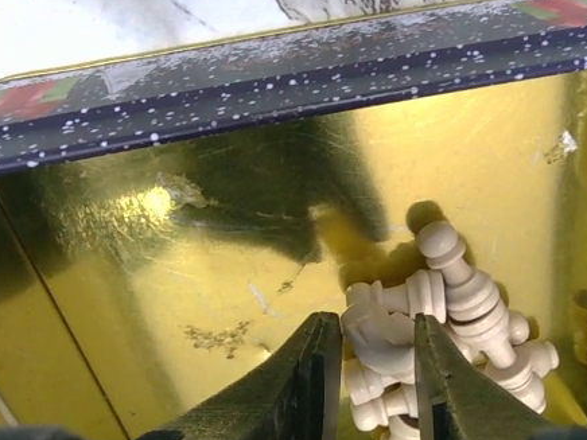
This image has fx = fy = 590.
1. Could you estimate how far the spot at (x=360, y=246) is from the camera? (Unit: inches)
6.5 in, roughly.
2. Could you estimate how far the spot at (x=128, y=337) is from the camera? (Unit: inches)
6.8 in, roughly.
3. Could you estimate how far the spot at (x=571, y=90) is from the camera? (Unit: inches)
5.7 in, roughly.
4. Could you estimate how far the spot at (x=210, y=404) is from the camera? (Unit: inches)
3.5 in, roughly.
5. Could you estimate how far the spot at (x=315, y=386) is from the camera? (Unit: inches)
4.0 in, roughly.
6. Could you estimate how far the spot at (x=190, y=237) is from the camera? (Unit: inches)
6.3 in, roughly.
